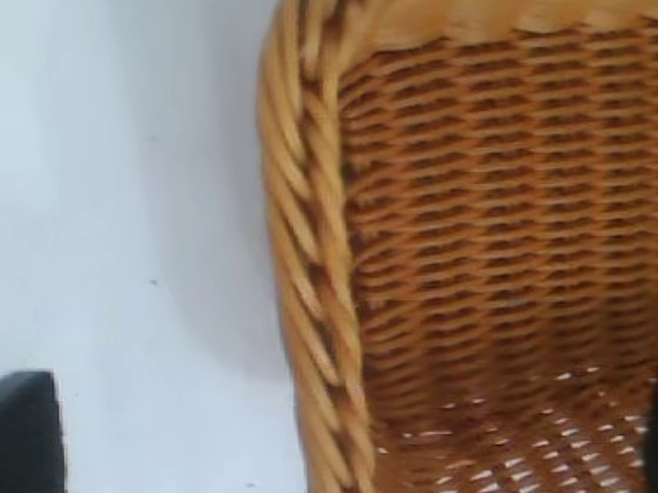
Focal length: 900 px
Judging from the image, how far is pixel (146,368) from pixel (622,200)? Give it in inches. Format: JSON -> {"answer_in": 6.2}
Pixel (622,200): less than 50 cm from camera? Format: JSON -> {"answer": true}
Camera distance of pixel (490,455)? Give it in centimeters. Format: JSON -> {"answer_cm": 28.1}
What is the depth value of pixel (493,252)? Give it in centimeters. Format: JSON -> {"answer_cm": 27.9}
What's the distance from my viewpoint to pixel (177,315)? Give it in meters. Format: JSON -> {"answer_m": 0.263}
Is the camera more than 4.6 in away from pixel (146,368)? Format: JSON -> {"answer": true}
